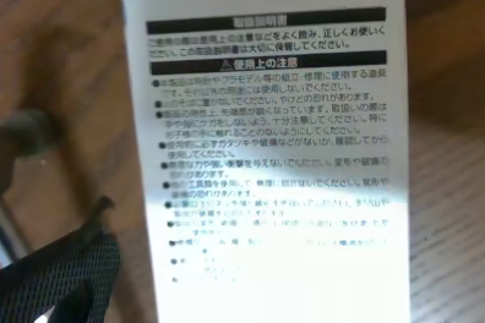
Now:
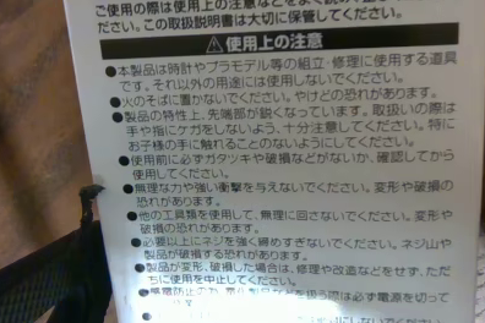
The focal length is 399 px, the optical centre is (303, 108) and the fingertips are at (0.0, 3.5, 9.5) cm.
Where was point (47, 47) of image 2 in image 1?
[103, 69]
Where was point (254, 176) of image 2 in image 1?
[252, 155]
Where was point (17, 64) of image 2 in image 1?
[80, 82]
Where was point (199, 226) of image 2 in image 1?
[213, 193]
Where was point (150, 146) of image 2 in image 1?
[180, 134]
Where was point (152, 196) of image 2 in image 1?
[181, 170]
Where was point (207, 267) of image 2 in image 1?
[218, 223]
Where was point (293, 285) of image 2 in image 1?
[279, 236]
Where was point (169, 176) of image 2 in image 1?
[193, 156]
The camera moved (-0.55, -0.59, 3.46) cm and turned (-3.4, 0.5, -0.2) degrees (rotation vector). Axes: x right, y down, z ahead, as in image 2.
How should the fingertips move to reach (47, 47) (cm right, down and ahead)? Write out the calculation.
Match in image 1: (103, 69)
Lens distortion: small
With the camera's turn undone = (103, 69) rotated by (3.4, -0.5, 0.2) degrees = (97, 44)
Disparity in x = 97 − 47 = 50 px
Pixels from centre = 97 − 303 = -206 px
Depth = (focal length × move right − pixels from centre × move ahead) ÷ disparity = (399 × (-0.55) − (-206) × 3.46) ÷ 50 = (-219.45 − (-712.76)) ÷ 50 = 493.31 ÷ 50 = 9.9 cm
Right of the camera = (x − centre x) × depth ÷ focal length = (47 − 303) × 9.9 ÷ 399 = -6.4 cm
Down from the camera = (y − centre y) × depth ÷ focal length = (47 − 108) × 9.9 ÷ 399 = -1.5 cm
Offset = (right, down, depth) − fingertips = (-6.4, -1.5, 9.9) − (0.0, 3.5, 9.5) = (-6.4, -5.0, 0.4) cm
Between the fingers? no
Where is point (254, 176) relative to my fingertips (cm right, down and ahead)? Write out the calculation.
Match in image 1: (252, 155)
Lens distortion: small
With the camera's turn undone = (252, 155) rotated by (3.4, -0.5, 0.2) degrees = (249, 131)
Disparity in y = 131 − 176 = -45 px
Pixels from centre = 131 − 108 = 23 px
Depth = (focal length × move down − pixels from centre × move ahead) ÷ disparity = (399 × (-0.59) − 23 × 3.46) ÷ (-45) = (-235.41 − 79.58) ÷ (-45) = -314.99 ÷ (-45) = 7.0 cm
Right of the camera = (x − centre x) × depth ÷ focal length = (254 − 303) × 7.0 ÷ 399 = -0.9 cm
Down from the camera = (y − centre y) × depth ÷ focal length = (176 − 108) × 7.0 ÷ 399 = 1.2 cm
Offset = (right, down, depth) − fingertips = (-0.9, 1.2, 7.0) − (0.0, 3.5, 9.5) = (-0.9, -2.3, -2.5) cm
Between the fingers? no
